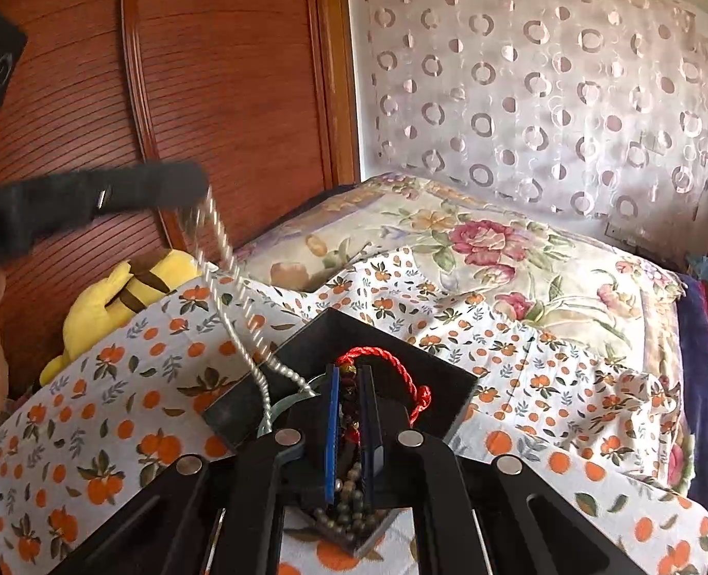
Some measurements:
Comparing pixel (585, 271) with pixel (116, 411), the nearer to the camera is pixel (116, 411).
The z-distance from the camera to pixel (515, 328) is 64 cm.
How much farther pixel (578, 109) is than pixel (175, 363) from the camera: 90 cm.
